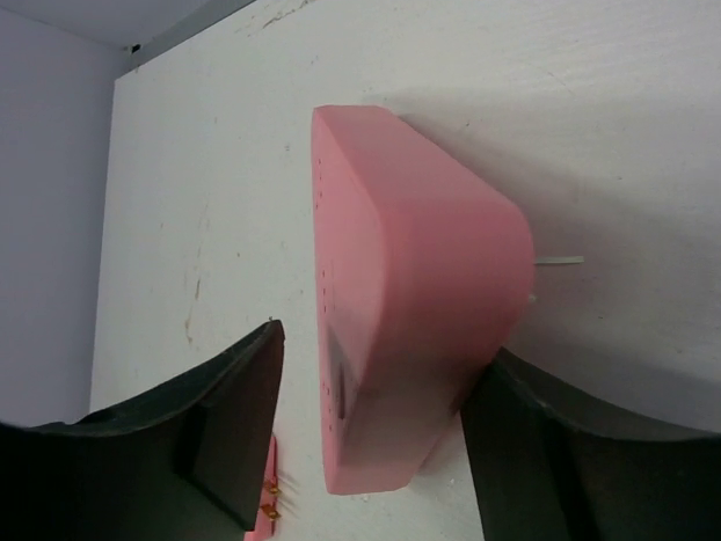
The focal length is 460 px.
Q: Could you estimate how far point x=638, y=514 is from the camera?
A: 0.054m.
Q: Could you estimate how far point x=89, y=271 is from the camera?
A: 0.604m.
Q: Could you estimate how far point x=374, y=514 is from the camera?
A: 0.197m.
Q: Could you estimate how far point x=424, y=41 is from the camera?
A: 0.186m.
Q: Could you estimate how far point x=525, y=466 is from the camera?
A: 0.084m.
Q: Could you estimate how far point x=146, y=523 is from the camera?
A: 0.064m.
